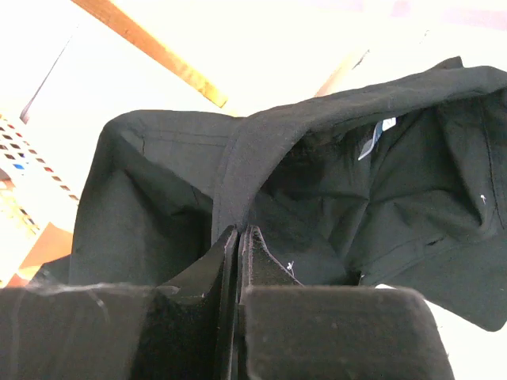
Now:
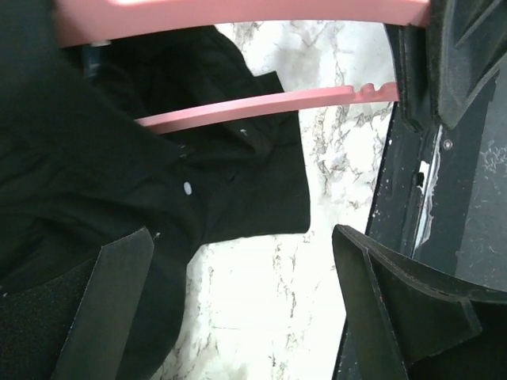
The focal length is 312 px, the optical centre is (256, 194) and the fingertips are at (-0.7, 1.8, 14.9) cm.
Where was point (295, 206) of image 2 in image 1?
[491, 298]
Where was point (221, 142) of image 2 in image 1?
[445, 197]
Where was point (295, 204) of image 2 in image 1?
[494, 297]
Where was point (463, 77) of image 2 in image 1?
out of view
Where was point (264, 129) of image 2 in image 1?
[501, 205]
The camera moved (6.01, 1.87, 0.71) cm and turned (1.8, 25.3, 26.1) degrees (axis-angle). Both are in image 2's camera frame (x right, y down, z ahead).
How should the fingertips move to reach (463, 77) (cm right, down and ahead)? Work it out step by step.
Same point in image 1: out of view, so can't triangulate
Estimated depth ≈ 13.9 cm
Right of the camera ≈ 9.4 cm
Down from the camera ≈ -5.3 cm
From the fingertips = (right, down, depth) − fingertips = (9.4, -5.3, 13.9) − (-0.7, 1.8, 14.9) = (10.1, -7.1, -1.0) cm
Would the fingertips close on that exact spot? no
